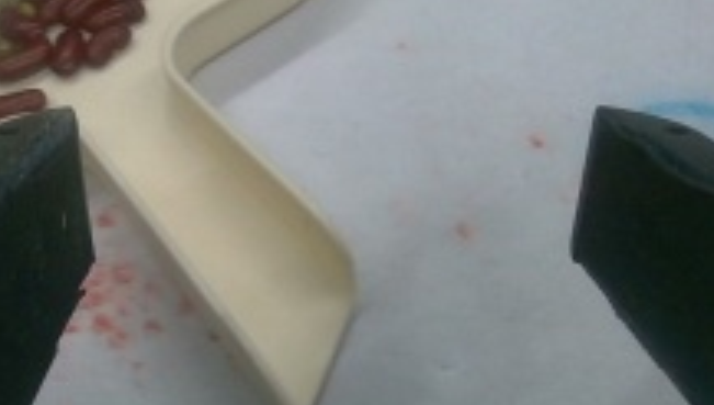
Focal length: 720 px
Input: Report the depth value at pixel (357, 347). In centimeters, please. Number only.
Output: 14
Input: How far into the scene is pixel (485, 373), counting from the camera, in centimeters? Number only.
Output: 14
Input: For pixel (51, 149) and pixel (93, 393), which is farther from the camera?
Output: pixel (93, 393)
